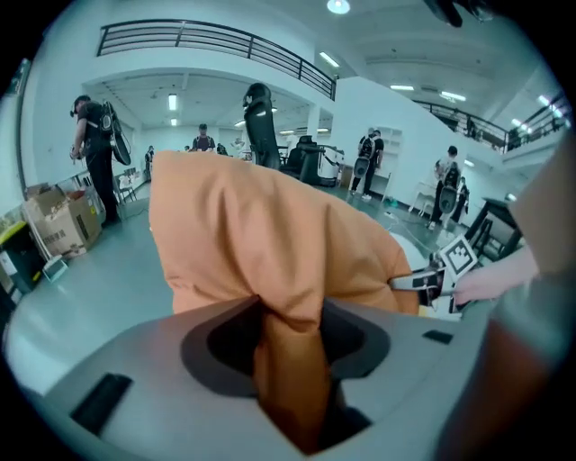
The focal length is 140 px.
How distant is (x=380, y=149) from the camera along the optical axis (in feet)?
7.41

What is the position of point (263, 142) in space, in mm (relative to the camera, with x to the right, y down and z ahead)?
(-175, -671, 925)

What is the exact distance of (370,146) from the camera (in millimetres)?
2282

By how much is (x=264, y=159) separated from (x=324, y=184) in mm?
2778

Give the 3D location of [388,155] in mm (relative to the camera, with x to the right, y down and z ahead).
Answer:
(2683, -1974, 2799)

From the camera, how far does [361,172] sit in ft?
8.45

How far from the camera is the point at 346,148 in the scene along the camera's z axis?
360.4 cm

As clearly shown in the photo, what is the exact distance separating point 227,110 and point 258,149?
5.06 m

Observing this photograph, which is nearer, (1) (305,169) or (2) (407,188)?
(1) (305,169)

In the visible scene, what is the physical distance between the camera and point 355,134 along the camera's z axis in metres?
3.27

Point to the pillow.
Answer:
[271,244]

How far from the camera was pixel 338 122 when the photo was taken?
348.8cm

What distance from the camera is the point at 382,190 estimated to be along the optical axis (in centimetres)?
329.0

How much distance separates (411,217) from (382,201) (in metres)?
0.90

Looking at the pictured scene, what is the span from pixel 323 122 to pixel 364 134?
100.12 inches

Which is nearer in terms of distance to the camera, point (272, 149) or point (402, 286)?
point (402, 286)

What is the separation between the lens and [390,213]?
2.01m

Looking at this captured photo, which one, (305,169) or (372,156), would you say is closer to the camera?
(305,169)
